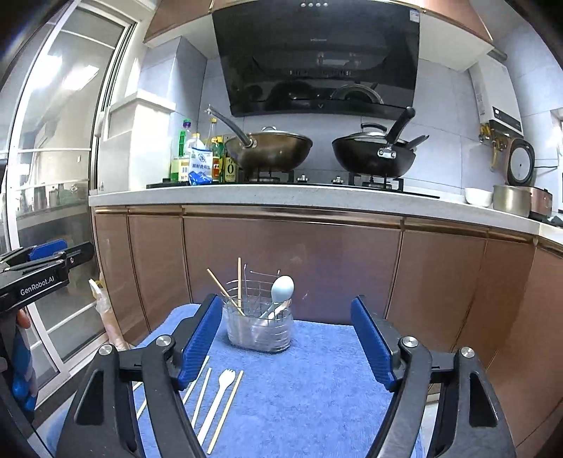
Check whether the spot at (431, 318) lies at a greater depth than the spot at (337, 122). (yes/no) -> No.
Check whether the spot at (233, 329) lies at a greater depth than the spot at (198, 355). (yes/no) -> Yes.
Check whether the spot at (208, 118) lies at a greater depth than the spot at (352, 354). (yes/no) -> Yes.
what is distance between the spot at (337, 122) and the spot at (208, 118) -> Approximately 27.0 inches.
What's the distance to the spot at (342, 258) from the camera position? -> Approximately 19.1 inches.
